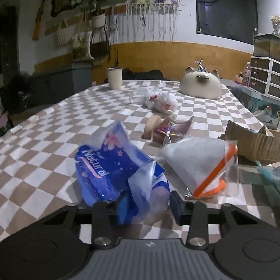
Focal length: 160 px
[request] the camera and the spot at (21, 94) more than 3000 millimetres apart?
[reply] no
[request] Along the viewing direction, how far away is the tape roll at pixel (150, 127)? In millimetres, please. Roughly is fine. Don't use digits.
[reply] two hundred ninety-three millimetres
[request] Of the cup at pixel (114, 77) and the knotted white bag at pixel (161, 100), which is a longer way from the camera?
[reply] the cup
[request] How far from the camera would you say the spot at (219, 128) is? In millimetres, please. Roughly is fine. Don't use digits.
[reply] three hundred thirty-four millimetres
